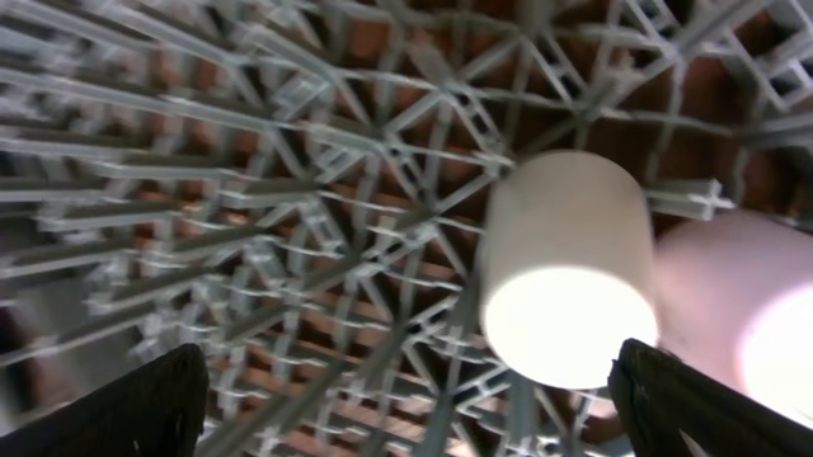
The straight-line distance between the gripper tips and the pale cup @ (568, 265) is 7.9 cm.
Projected onto the approach axis, the distance from the fingertips to the pink cup @ (750, 305) comes to 4.6 cm.
From the hand's current position, the pink cup @ (750, 305) is to the right.
